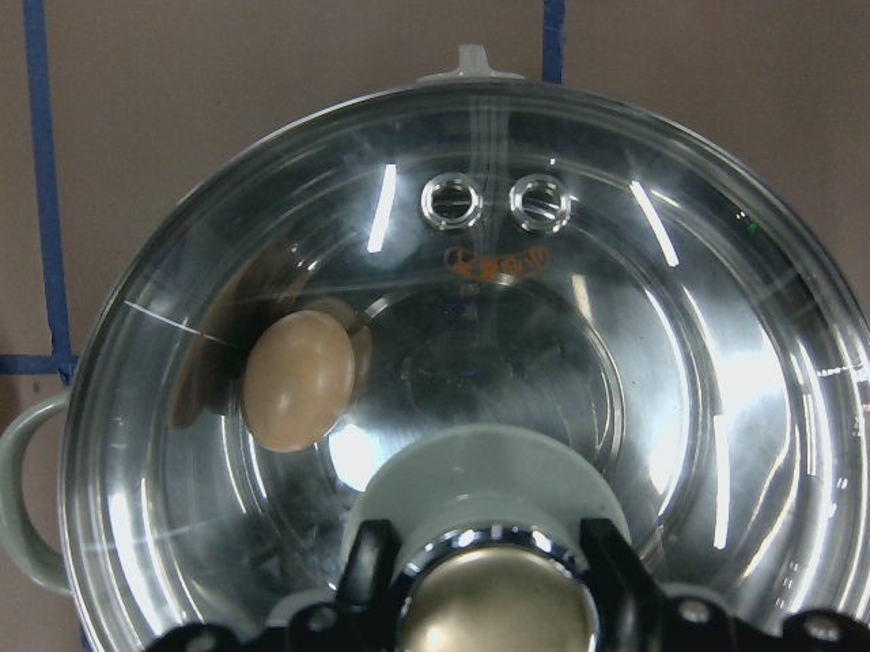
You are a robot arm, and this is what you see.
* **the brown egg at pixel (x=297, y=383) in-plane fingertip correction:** left 2.6 in, then up 1.2 in
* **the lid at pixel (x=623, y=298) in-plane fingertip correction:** right 2.4 in, then up 2.4 in
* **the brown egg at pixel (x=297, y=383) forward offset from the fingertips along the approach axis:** 3.2 in
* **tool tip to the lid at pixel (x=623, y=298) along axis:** 3.6 in
